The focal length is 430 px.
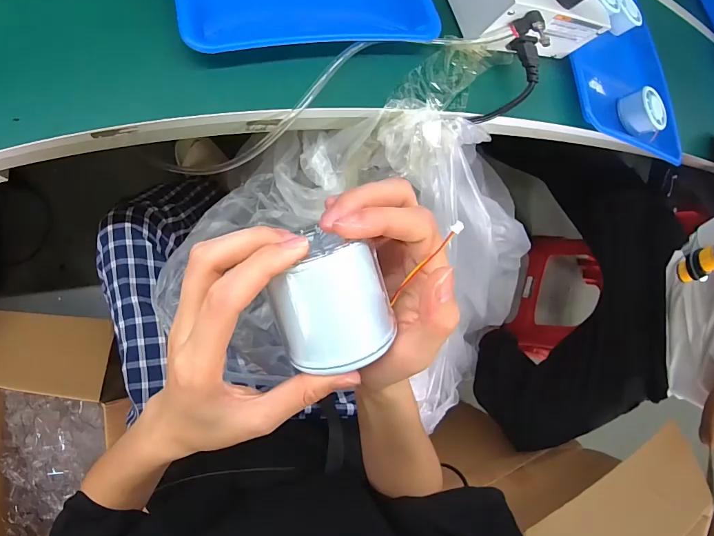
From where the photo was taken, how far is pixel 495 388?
92.0cm

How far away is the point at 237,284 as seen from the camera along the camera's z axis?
0.16 metres

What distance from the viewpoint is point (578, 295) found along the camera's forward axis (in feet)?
4.46

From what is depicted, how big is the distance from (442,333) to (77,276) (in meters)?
1.04

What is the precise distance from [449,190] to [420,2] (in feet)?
0.67

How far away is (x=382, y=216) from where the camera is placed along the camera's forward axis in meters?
0.18

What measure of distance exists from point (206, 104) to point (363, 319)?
25.5 centimetres

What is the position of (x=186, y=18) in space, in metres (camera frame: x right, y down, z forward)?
(-0.137, -0.228, 0.310)

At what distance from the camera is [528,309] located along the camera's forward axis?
3.774 ft

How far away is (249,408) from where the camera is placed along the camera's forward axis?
196 mm

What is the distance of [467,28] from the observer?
0.41 meters

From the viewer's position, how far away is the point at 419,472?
0.33 m

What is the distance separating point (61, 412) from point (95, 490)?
71.9cm

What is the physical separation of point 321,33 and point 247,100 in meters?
0.10

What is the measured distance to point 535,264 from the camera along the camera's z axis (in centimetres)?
118.6

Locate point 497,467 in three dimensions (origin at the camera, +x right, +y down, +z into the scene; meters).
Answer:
(0.335, 0.424, 0.834)

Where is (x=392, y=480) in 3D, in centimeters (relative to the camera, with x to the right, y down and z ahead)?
(3.8, 17.7, 32.9)
